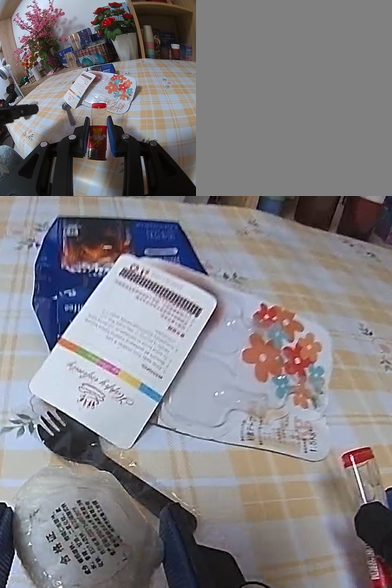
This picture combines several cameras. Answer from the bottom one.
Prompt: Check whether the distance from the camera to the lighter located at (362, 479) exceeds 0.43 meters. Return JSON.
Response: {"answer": false}

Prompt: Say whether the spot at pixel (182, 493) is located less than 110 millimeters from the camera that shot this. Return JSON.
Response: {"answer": false}

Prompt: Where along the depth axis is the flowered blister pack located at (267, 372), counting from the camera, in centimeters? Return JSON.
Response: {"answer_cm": 28.8}

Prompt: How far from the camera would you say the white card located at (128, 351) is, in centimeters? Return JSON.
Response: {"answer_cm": 24.3}

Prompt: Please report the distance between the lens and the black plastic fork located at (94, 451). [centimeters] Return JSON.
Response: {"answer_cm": 22.7}

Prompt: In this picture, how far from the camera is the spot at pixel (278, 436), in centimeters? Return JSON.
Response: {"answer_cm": 27.5}

